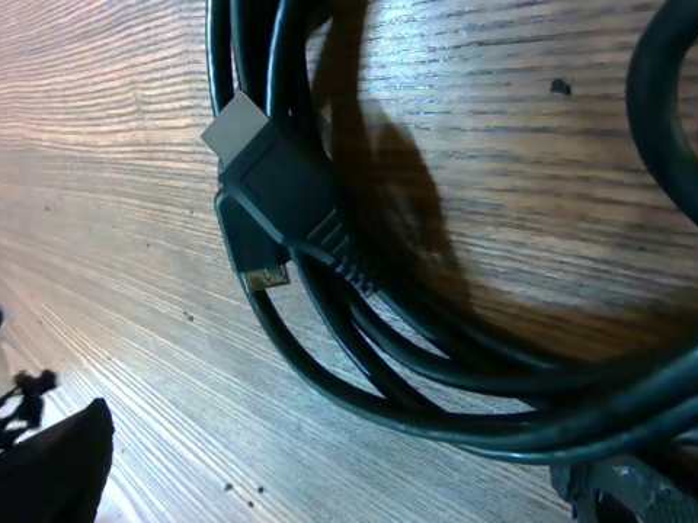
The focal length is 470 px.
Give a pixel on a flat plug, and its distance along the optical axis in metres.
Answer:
[274, 196], 0.101 metres

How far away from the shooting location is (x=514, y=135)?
0.296 feet

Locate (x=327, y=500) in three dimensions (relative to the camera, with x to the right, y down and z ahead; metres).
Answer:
(-0.007, 0.083, 0.163)

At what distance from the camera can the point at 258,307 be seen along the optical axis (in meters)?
0.125

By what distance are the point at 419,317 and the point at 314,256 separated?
2.8 cm

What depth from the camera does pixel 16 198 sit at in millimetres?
332

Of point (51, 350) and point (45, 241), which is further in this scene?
point (51, 350)

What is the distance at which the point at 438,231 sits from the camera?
0.107m

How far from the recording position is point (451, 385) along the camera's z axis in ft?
0.336

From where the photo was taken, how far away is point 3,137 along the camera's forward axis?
1.043 ft

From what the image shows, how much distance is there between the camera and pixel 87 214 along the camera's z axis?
24.7 cm

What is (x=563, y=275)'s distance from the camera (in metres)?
0.091

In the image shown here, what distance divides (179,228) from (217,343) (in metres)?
0.048

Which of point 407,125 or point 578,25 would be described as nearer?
point 578,25

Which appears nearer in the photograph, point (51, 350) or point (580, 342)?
point (580, 342)

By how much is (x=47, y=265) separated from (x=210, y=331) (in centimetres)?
20.3

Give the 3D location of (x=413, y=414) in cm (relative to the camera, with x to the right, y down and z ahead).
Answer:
(1.4, 3.3, 10.2)

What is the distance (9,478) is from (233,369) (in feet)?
0.392
